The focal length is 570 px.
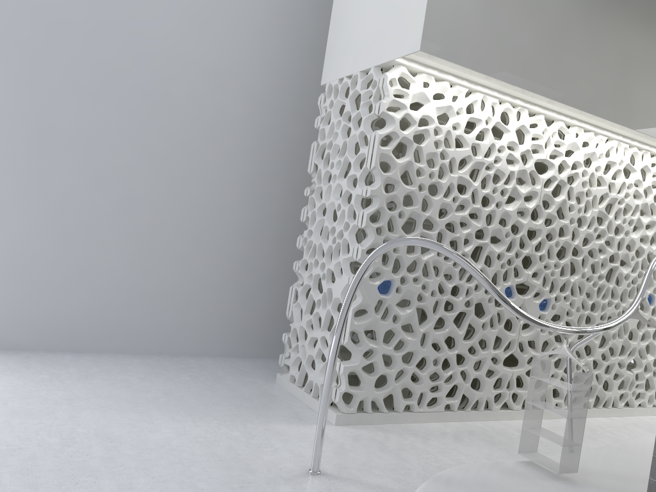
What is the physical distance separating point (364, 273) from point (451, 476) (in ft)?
4.70

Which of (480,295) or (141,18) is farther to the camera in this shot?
(141,18)

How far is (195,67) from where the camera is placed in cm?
624

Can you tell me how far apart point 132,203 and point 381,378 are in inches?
126

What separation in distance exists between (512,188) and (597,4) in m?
1.87

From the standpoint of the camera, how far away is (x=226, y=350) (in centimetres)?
669

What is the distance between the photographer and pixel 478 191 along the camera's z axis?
536cm

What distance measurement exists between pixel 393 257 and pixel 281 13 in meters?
3.49

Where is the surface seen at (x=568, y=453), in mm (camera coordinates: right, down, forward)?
(1650, 1422, 3898)

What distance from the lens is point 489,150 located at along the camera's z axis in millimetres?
5519

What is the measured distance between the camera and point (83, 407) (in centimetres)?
434

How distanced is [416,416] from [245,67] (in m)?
4.22

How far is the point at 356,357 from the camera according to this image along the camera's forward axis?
4.89m

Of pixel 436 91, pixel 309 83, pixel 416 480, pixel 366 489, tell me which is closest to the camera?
pixel 366 489

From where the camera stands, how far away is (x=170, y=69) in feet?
20.1

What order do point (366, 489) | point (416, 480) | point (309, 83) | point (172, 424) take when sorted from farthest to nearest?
1. point (309, 83)
2. point (172, 424)
3. point (416, 480)
4. point (366, 489)

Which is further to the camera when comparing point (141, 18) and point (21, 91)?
point (141, 18)

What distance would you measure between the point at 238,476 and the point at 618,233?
510 centimetres

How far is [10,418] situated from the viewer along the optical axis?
3916mm

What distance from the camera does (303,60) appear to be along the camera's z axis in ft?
22.5

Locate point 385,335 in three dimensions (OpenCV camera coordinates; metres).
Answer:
(0.60, 0.93, 5.92)

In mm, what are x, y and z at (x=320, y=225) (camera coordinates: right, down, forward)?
(-72, -203, 5543)

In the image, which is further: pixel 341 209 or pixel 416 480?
pixel 341 209
